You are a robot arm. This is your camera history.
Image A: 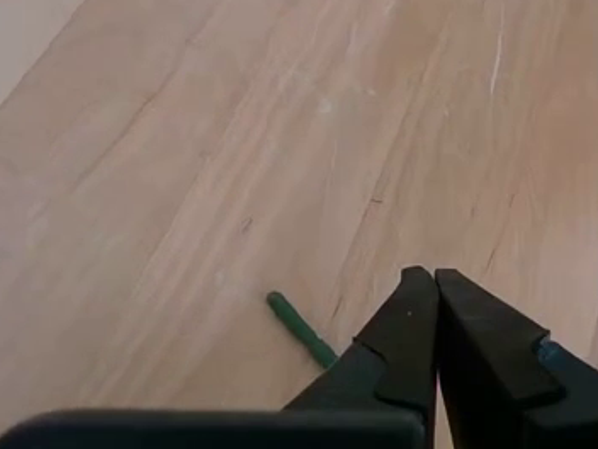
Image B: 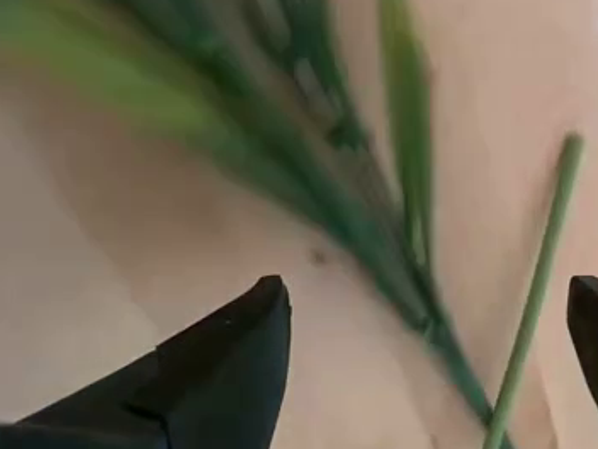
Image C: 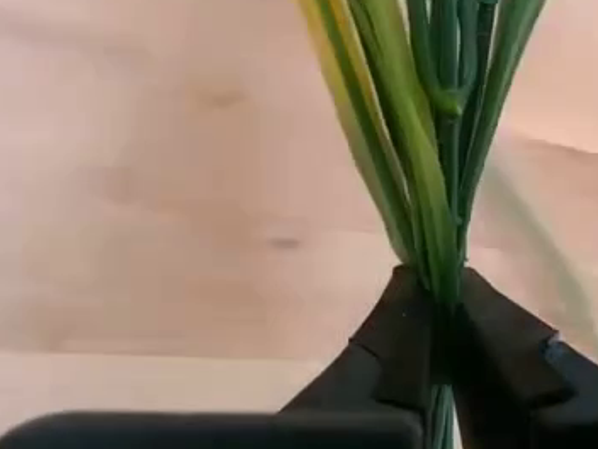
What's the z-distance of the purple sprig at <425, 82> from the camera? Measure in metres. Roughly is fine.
roughly 0.09m
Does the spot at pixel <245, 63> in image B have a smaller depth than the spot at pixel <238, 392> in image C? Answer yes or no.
yes
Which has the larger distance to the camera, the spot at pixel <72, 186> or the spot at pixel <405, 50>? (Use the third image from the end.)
the spot at pixel <405, 50>
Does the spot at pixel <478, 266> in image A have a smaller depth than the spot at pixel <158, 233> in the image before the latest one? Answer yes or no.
no
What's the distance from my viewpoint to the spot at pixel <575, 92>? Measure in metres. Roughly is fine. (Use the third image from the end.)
roughly 0.20m
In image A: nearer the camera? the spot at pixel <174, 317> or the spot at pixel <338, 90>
the spot at pixel <174, 317>
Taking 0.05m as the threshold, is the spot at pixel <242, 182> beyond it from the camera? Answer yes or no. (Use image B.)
yes
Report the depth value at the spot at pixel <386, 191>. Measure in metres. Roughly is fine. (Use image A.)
roughly 0.17m
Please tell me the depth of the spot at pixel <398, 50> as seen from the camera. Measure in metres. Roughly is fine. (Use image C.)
roughly 0.09m
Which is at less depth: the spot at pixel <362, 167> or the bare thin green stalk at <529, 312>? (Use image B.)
the spot at pixel <362, 167>
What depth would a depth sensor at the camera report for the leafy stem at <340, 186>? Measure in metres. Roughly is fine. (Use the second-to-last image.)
roughly 0.13m
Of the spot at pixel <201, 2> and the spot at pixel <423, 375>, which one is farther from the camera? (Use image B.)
the spot at pixel <423, 375>
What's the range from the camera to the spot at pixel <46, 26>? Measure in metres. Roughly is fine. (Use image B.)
roughly 0.09m
